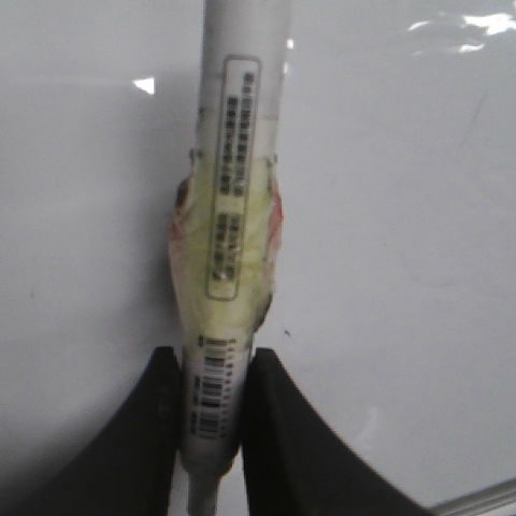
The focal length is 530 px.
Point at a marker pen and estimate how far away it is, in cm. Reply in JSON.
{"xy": [229, 215], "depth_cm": 8.7}
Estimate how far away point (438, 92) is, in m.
0.143
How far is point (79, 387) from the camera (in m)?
0.139
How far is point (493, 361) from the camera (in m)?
0.168
